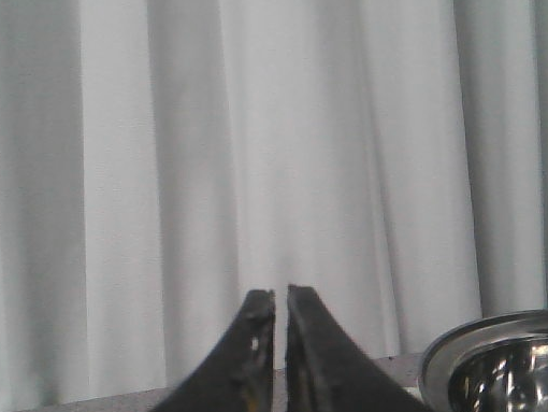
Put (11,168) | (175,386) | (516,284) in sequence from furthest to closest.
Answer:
(516,284), (175,386), (11,168)

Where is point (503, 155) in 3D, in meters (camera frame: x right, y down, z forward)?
(0.297, -0.065, 0.688)

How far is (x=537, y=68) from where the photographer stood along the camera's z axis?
2.259 feet

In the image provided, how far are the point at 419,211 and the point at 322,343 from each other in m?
0.61

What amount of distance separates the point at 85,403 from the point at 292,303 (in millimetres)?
607

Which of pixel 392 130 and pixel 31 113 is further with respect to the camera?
pixel 392 130

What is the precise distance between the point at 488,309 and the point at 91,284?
517 millimetres

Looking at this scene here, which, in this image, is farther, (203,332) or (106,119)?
(203,332)

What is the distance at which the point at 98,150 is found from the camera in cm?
60.6

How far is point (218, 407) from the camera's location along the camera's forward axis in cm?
6.7

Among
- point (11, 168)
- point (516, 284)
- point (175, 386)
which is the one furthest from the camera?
point (516, 284)

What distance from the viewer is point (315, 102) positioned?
24.60 inches

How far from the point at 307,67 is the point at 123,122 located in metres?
0.22

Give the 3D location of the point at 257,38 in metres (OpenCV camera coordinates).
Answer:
(-0.019, -0.195, 0.616)

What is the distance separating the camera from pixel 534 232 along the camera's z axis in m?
0.70

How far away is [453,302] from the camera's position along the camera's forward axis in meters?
0.69

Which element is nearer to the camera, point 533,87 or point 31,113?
point 31,113

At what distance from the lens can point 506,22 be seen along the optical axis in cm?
65.6

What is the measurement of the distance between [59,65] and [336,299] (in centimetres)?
42.6

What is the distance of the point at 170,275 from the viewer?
639 millimetres

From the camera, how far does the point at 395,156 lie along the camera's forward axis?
665mm

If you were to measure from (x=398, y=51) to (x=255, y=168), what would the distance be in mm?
225

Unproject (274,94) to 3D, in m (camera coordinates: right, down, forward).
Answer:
(0.001, -0.132, 0.623)
